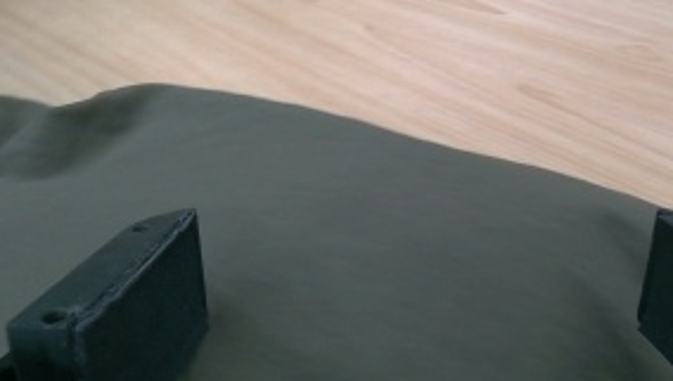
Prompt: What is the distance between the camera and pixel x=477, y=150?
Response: 21.4cm.

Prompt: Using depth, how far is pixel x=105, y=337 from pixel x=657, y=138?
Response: 22.1cm.

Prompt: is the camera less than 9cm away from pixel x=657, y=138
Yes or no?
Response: No.

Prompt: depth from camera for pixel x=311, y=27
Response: 28.5cm.

